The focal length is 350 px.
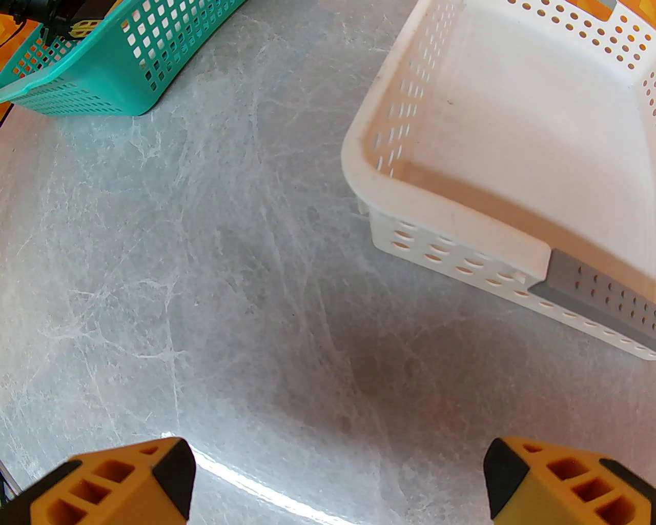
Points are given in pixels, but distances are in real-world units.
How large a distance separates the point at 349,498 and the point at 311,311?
9.7 centimetres

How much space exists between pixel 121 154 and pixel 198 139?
0.07 m

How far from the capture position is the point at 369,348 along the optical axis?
0.527ft

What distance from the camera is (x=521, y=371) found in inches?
5.88

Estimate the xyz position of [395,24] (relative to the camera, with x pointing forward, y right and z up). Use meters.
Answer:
(0.208, 0.051, 0.204)

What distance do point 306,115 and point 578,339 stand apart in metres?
0.21

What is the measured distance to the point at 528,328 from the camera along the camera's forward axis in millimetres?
153

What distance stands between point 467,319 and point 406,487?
0.09 metres

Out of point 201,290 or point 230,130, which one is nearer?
point 201,290

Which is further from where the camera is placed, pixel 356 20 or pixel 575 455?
pixel 356 20

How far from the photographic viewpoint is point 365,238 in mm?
172

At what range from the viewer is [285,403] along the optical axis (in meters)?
0.16

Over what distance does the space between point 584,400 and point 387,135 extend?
171 millimetres

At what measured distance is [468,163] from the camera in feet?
0.57

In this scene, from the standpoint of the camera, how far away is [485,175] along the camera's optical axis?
0.562 feet

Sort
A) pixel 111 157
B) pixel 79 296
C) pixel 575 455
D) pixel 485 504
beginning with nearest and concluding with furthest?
1. pixel 575 455
2. pixel 485 504
3. pixel 79 296
4. pixel 111 157

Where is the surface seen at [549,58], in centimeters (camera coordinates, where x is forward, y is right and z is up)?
(18.8, 17.9, 18.4)

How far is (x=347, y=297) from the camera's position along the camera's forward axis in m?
0.17

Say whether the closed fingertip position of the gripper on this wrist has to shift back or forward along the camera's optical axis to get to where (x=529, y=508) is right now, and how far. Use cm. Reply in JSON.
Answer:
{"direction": "back", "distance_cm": 3.2}

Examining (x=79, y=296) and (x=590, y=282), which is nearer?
(x=590, y=282)

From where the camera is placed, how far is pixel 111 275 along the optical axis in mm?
185

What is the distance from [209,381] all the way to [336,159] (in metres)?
0.14

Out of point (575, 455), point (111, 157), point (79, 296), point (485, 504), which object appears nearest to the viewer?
point (575, 455)

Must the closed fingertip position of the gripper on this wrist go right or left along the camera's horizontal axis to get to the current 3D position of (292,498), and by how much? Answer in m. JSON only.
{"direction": "left", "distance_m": 0.022}

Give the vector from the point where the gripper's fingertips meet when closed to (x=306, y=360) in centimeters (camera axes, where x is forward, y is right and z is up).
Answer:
(7.3, -1.4, 1.1)

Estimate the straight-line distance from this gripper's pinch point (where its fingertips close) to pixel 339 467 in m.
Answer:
0.07

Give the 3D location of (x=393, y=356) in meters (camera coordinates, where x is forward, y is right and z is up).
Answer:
(0.159, 0.029, -0.035)
